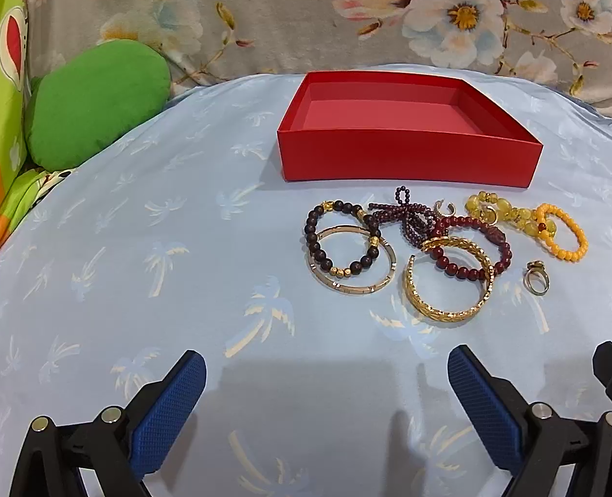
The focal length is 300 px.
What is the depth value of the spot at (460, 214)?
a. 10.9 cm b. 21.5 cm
b. 21.5 cm
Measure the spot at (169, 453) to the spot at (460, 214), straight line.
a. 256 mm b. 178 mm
a. 256 mm
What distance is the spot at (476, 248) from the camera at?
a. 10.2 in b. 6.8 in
b. 6.8 in
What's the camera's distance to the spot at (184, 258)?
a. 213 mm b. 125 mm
a. 213 mm
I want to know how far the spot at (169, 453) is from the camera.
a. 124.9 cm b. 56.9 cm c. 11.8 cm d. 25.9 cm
c. 11.8 cm
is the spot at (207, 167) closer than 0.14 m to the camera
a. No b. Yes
a. No
